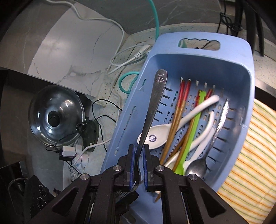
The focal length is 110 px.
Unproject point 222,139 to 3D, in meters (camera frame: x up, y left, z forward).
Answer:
(-0.031, -0.135, 0.131)

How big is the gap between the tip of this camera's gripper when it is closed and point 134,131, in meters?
0.081

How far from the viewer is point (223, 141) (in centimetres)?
12.7

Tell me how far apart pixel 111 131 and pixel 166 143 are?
20.8 centimetres

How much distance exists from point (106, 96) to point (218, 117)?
35.1 cm

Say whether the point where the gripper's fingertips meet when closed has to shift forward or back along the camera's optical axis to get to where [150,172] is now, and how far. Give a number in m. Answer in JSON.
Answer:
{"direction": "back", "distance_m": 0.052}

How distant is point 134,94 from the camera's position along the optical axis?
0.180 m

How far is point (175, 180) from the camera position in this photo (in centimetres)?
6.6

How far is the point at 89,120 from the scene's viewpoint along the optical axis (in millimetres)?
417

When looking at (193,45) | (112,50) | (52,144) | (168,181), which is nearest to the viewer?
(168,181)

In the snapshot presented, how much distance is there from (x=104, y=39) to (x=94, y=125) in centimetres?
33.4

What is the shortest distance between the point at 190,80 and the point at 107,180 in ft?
0.698

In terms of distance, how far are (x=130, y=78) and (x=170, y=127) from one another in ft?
0.734

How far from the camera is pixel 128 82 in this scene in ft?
1.093

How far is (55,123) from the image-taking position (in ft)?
1.163

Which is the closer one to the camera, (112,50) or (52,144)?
(112,50)

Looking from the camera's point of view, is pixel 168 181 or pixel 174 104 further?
pixel 174 104

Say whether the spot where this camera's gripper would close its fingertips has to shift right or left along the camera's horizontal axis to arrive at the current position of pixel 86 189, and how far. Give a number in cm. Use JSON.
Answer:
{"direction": "left", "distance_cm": 3.7}

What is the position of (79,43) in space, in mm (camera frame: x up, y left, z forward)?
(247, 192, 237)

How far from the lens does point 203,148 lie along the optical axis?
0.487ft

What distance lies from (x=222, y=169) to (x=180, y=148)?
0.105m

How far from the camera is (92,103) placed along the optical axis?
481mm

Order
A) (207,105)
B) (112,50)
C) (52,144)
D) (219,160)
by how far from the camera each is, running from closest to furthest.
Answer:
(219,160), (207,105), (112,50), (52,144)

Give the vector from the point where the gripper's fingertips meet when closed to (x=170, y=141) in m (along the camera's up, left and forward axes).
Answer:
(-0.001, -0.053, 0.044)

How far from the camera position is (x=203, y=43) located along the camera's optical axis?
0.183m

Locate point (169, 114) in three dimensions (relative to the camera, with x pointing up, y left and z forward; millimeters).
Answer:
(11, -61, 209)

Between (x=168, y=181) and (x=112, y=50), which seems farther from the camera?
(x=112, y=50)
